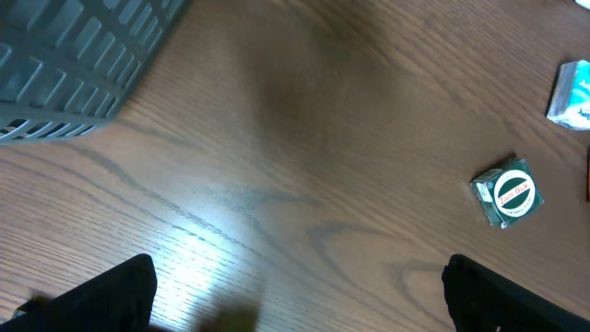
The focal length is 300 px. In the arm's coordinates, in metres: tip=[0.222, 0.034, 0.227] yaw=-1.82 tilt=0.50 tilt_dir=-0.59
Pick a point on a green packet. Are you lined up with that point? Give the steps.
Green packet: pixel (504, 187)
Going straight down, the gripper lands at: (258, 199)
Offset right in the image ≈ 0.287 m
Offset up in the image ≈ 0.013 m
Image right, in the arm's axes = (cos(yaw), sin(yaw)) = (cos(-1.82), sin(-1.82)) = (-0.247, -0.969)
Image up, in the arm's axes = (-sin(yaw), cos(yaw)) = (0.969, -0.247)
Move = offset right × image right + offset up × image up = 0.287 × (-0.247, -0.969) + 0.013 × (0.969, -0.247) = (-0.058, -0.281) m
New position = tip + move = (0.222, 0.034) + (-0.058, -0.281) = (0.164, -0.247) m
Distance to move = √((-0.058)² + (-0.281)²) = 0.287 m
Lined up (within 0.02 m)? 0.287 ≥ 0.02, so no
